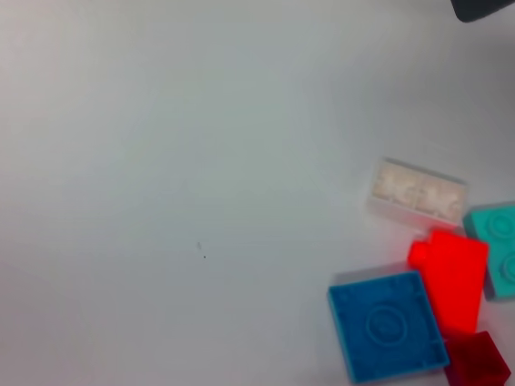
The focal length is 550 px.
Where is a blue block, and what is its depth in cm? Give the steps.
Location: (388, 333)
Edges: (339, 339), (432, 315)
Apparent size = sqrt((432 - 339)**2 + (339 - 315)**2) = 96 px
Real size ~ 3.2 cm
Depth = focal length * real size / apparent size = 550 * 3.2 / 96 = 18.3 cm
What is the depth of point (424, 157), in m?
0.211
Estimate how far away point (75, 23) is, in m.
0.243
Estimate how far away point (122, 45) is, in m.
0.237
